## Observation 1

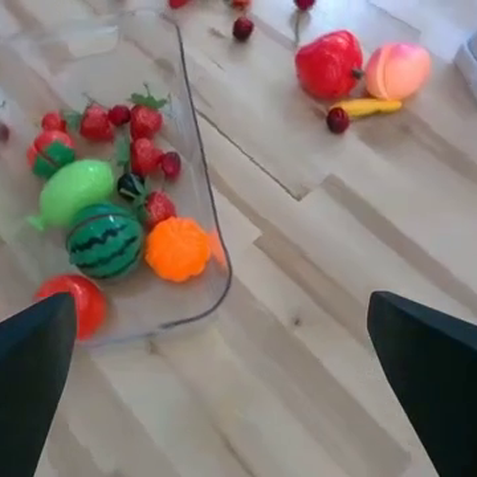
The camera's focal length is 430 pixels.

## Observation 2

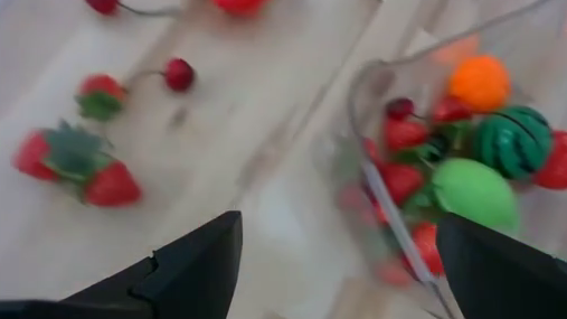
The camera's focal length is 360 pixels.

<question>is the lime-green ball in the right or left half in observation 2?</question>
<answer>Right.</answer>
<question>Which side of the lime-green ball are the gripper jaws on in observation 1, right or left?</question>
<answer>Right.</answer>
